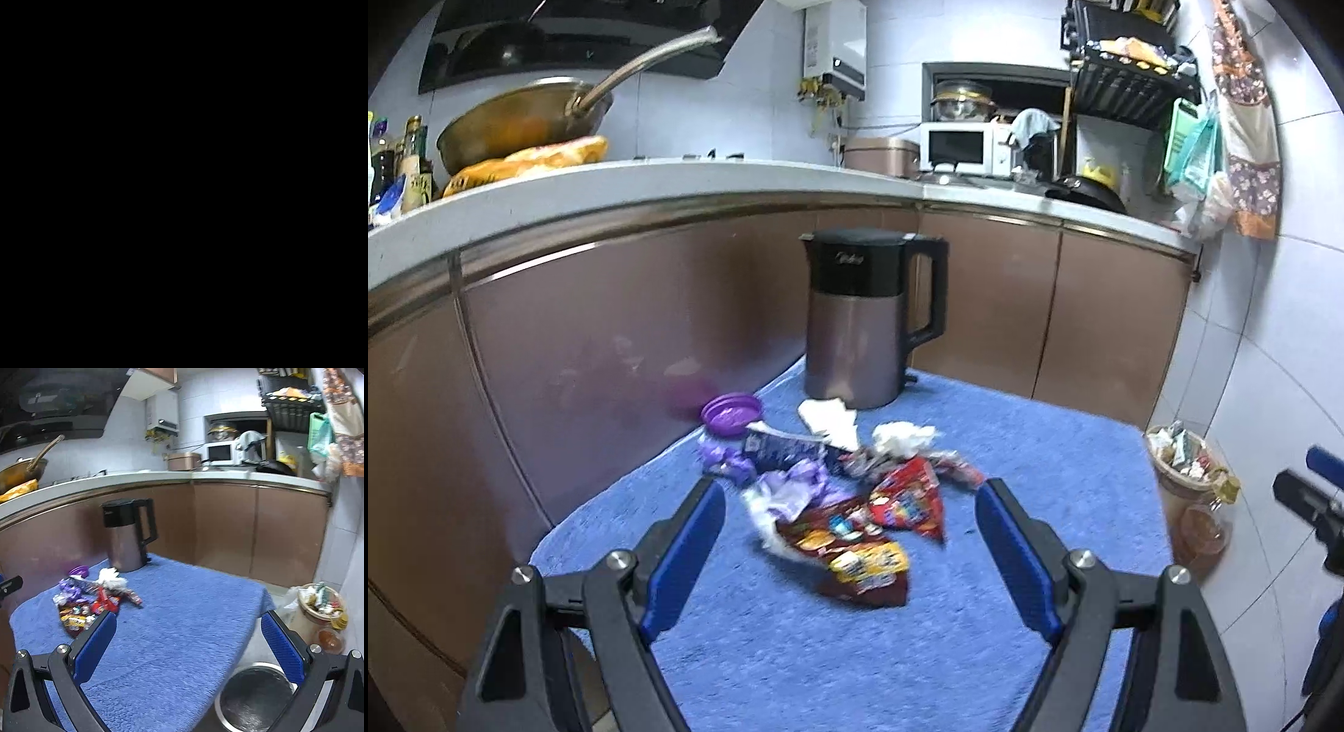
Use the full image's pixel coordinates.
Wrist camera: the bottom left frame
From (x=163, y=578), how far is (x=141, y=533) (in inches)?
6.83

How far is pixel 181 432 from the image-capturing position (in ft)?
5.095

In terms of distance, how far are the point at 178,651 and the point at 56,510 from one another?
1.877ft

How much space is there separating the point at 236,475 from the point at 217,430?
2.594 feet

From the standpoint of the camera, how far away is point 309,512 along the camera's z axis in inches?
30.17

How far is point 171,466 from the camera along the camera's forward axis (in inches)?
57.54

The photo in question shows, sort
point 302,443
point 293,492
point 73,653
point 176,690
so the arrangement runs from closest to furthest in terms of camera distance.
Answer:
point 73,653 → point 176,690 → point 293,492 → point 302,443

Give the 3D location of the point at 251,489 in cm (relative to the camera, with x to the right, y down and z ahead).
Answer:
(40.9, -37.0, 92.9)

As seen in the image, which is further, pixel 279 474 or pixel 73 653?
pixel 279 474

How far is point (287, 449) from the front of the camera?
1075 millimetres

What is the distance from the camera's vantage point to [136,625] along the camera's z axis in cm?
34.3

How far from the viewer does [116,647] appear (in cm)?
28.1

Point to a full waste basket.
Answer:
(319, 606)

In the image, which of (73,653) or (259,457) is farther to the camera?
(259,457)

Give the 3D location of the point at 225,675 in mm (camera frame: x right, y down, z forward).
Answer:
(73, 210, 227)

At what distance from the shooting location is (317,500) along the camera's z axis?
71.6 centimetres

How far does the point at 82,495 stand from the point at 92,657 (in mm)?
634

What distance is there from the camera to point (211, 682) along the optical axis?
209 millimetres
